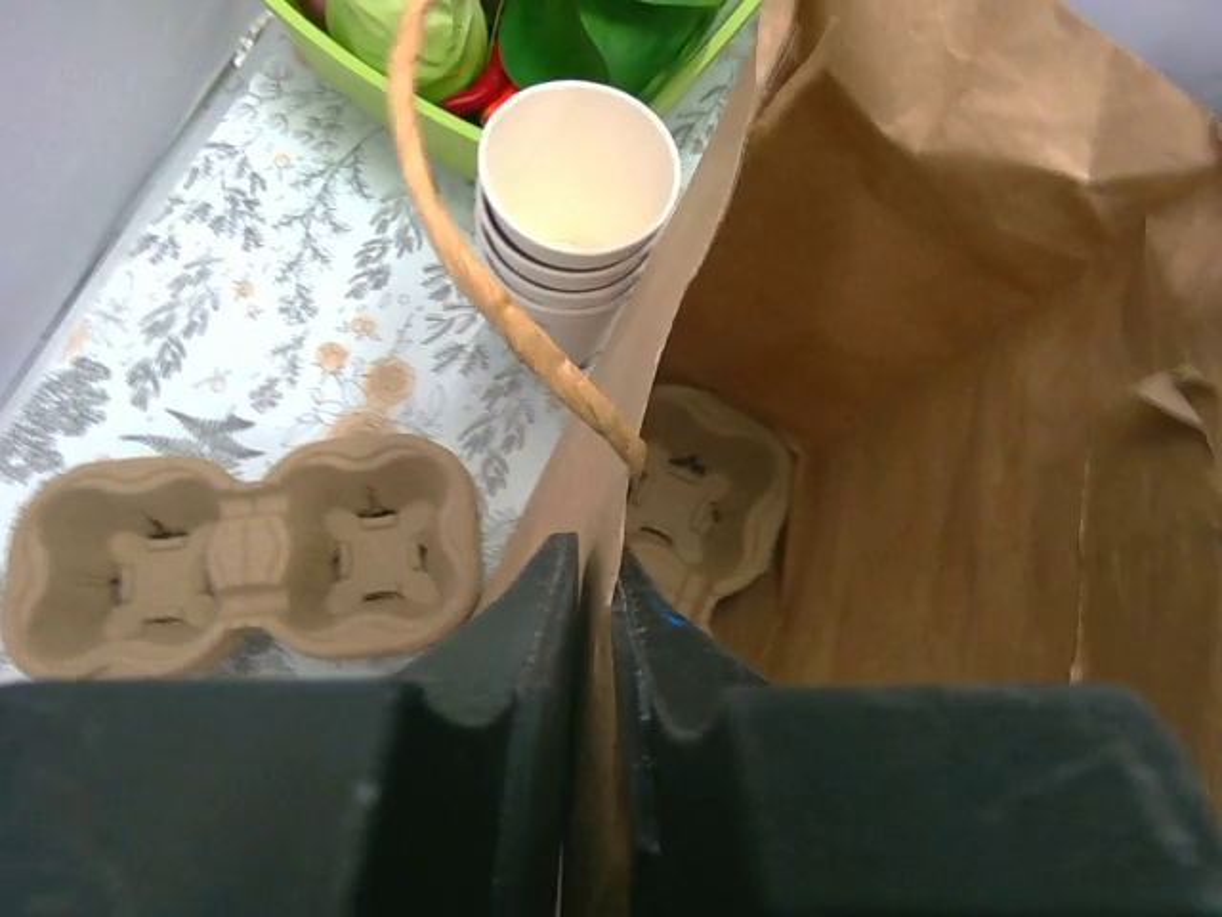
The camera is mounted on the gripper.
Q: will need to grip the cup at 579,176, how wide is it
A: It's about 8.7 centimetres across.
